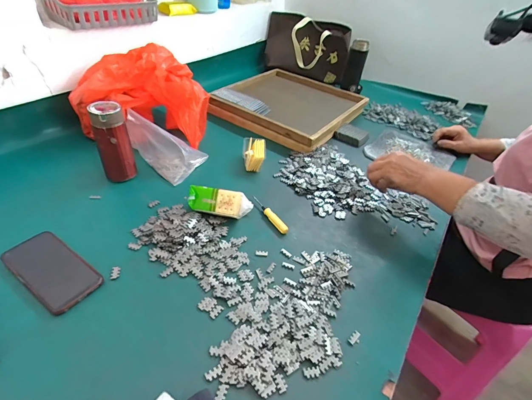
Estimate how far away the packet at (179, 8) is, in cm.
96.0
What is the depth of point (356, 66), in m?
1.03
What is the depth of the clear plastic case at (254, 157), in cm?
76.1
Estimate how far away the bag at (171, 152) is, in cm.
71.4
